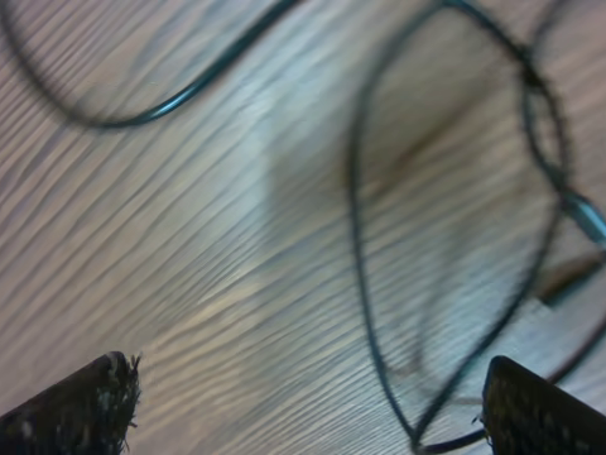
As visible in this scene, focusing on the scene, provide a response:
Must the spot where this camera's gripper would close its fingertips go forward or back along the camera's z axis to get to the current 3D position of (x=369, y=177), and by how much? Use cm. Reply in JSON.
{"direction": "forward", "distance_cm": 10.8}

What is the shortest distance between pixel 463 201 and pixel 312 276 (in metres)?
0.087

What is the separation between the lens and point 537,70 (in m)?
0.180

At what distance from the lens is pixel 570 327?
0.707ft

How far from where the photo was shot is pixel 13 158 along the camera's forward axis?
218 mm

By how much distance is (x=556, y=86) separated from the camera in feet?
0.595

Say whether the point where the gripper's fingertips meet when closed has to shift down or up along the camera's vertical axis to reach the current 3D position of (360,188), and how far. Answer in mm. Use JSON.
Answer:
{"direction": "up", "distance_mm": 54}

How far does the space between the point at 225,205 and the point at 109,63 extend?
0.087m

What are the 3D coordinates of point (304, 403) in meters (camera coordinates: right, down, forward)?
(0.001, 0.106, 0.247)

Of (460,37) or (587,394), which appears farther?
(587,394)

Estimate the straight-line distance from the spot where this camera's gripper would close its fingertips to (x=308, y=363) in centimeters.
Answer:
15.0

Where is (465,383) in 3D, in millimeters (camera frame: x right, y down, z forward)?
(94, 90, 232)

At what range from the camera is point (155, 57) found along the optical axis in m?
0.196

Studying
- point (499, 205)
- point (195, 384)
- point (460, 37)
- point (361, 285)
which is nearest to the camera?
point (460, 37)

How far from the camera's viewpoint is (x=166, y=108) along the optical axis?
0.664 feet

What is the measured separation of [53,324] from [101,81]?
146 mm

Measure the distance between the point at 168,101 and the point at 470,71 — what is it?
0.143 m

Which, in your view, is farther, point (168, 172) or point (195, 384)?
point (195, 384)

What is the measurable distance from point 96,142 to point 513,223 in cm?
21.5

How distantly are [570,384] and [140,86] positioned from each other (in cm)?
28.0

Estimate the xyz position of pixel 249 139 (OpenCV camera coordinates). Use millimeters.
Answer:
(-26, -43, 203)

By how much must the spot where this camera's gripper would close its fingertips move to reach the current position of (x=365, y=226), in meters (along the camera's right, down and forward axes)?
(0.029, -0.035, 0.115)

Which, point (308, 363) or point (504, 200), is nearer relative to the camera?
point (504, 200)

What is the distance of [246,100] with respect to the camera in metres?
0.197

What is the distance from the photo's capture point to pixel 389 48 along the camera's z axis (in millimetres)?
184

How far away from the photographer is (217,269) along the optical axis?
226mm

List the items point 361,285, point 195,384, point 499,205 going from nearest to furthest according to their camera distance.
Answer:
point 499,205
point 361,285
point 195,384
